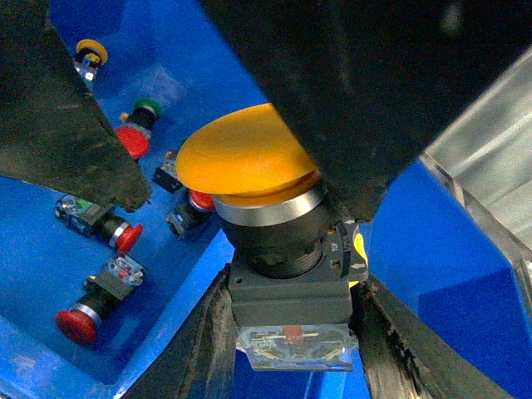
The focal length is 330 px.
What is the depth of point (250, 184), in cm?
6.6
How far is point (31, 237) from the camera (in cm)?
28.8
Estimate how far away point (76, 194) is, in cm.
11.0
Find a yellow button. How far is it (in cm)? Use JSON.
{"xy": [246, 153], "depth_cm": 7.0}
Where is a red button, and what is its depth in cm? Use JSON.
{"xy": [76, 324], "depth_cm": 24.6}
